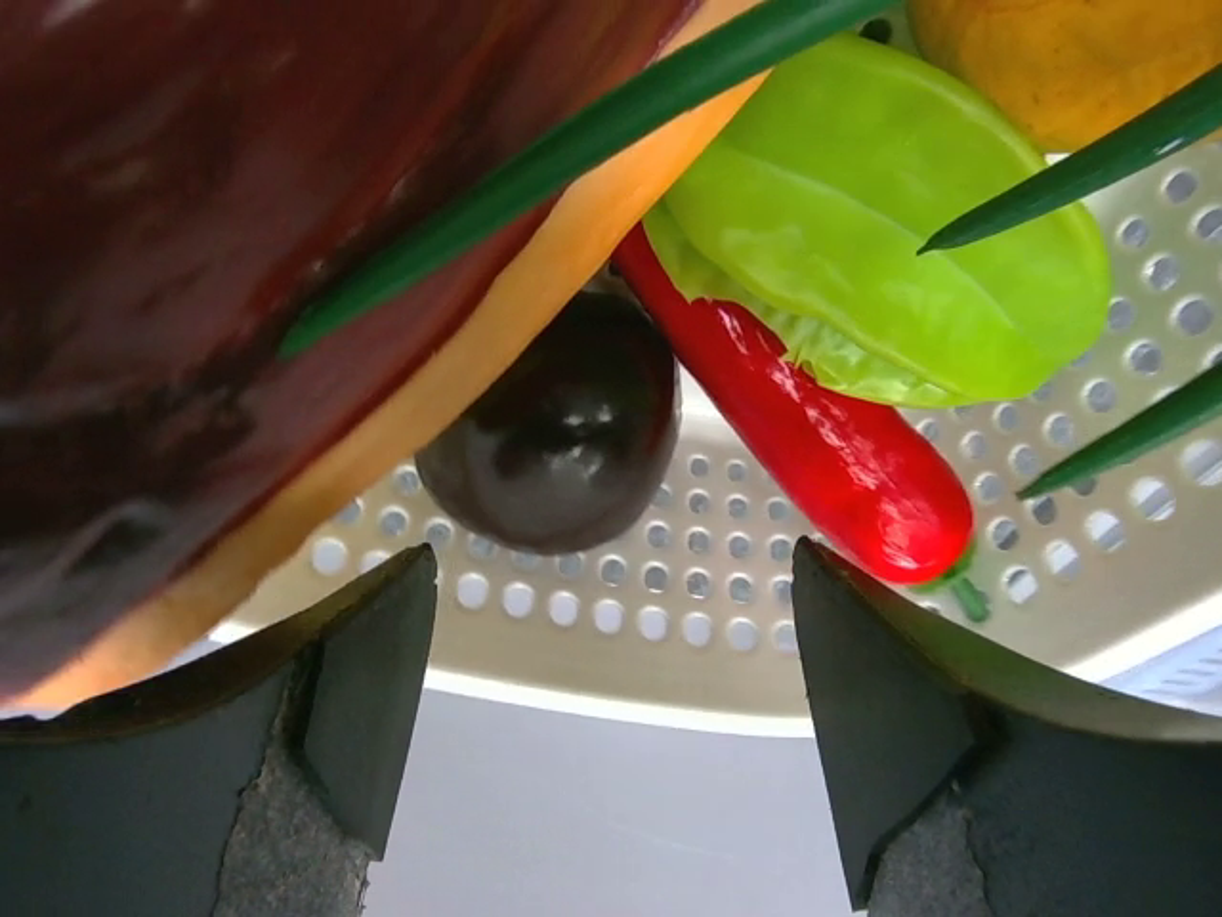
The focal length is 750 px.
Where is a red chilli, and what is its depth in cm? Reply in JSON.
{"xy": [821, 449], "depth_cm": 16.1}
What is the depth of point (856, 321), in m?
0.124
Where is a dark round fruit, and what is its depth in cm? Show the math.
Position in the image: (564, 430)
Edge pixels: (480, 534), (669, 347)
Size in pixels = sqrt((669 - 480)**2 + (534 - 347)**2) = 266 px
Real size ~ 6.1 cm
Depth = focal length * real size / size in pixels = 750 * 6.1 / 266 = 17.2 cm
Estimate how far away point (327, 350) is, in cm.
8.3
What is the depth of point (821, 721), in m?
0.126
